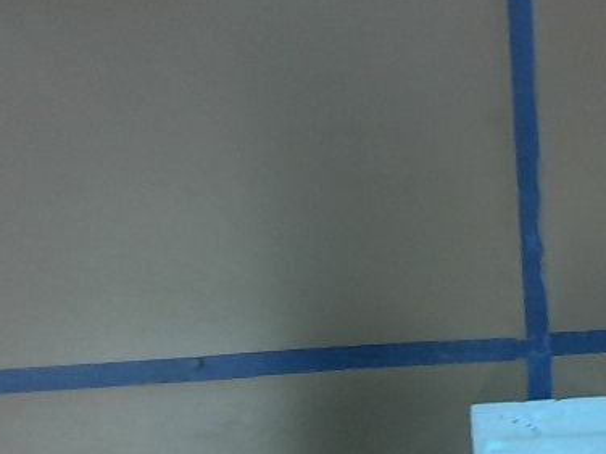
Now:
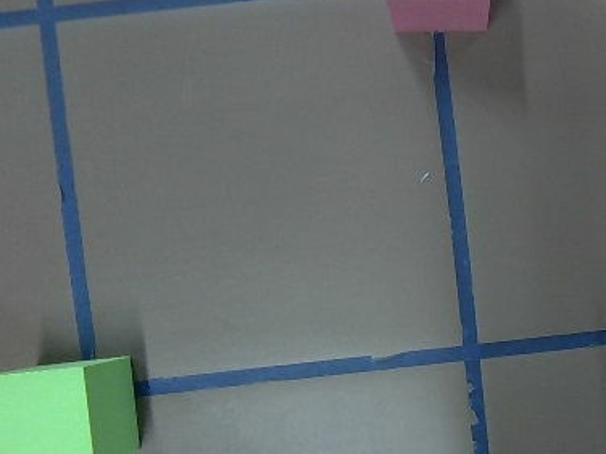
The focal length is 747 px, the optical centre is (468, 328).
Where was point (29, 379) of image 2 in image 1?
out of view
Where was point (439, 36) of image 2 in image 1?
out of view
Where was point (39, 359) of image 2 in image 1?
out of view
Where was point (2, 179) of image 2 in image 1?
out of view
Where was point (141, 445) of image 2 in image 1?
out of view
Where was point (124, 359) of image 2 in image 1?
out of view
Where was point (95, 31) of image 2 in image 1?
out of view
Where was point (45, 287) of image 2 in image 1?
out of view
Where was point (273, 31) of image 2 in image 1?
out of view
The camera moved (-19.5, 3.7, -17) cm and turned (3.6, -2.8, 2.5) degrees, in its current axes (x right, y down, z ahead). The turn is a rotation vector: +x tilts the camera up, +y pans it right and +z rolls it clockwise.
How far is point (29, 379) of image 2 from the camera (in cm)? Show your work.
Match in image 1: out of view, so can't triangulate
Depth by eye ≈ 41.4 cm
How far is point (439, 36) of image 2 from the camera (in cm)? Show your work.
Match in image 1: out of view, so can't triangulate
Depth by eye ≈ 46.9 cm
